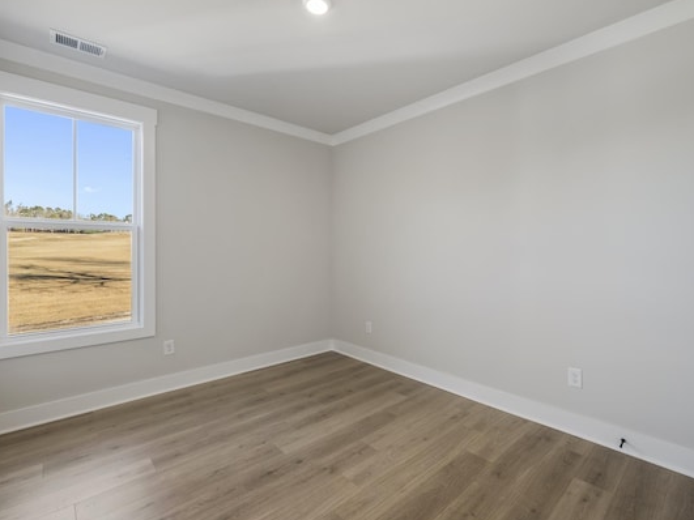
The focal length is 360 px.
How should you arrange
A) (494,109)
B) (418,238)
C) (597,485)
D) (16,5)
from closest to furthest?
(597,485)
(16,5)
(494,109)
(418,238)

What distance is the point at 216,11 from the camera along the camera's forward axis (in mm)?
2129

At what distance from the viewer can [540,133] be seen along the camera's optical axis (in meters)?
2.46

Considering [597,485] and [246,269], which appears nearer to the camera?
[597,485]

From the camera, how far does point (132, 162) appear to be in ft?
10.2

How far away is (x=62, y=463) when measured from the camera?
223cm

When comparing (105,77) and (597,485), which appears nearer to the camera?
(597,485)

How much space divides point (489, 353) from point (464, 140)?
5.78 feet

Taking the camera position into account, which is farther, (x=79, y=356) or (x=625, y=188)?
(x=79, y=356)

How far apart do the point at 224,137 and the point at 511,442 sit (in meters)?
3.45

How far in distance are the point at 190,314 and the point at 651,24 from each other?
3.93 m

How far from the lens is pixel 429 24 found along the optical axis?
2.16 metres

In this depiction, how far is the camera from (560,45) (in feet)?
7.51

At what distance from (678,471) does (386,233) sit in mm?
2728

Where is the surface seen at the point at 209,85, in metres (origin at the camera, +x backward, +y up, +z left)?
(-3.10, 1.47, 1.14)

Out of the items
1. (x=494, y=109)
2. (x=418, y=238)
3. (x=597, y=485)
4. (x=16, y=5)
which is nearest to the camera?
(x=597, y=485)

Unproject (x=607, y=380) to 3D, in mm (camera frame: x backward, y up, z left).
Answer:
(-2160, -758, -1636)

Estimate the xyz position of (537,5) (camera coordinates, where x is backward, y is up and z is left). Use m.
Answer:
(-1.93, 1.44, -1.08)

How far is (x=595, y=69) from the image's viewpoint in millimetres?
2172

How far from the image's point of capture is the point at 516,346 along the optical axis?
263 centimetres

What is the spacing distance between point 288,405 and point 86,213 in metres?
2.14

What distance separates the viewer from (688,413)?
1855 mm

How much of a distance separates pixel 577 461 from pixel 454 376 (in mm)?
1145
